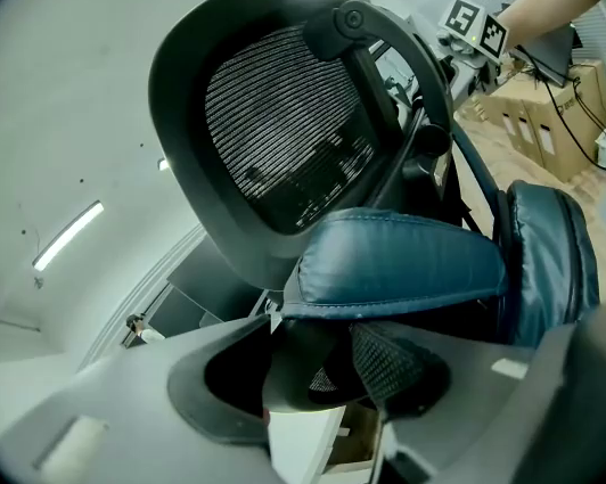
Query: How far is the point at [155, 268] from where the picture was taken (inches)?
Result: Approximately 91.6 inches.
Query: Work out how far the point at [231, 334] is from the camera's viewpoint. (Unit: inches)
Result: Approximately 2.5 inches.
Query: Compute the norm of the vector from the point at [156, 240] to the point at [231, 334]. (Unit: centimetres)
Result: Approximately 336.3 centimetres.
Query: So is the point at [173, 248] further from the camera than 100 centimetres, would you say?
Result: Yes.
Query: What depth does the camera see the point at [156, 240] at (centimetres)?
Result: Approximately 239.9 centimetres.
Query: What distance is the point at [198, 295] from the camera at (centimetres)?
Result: Approximately 49.0 centimetres.
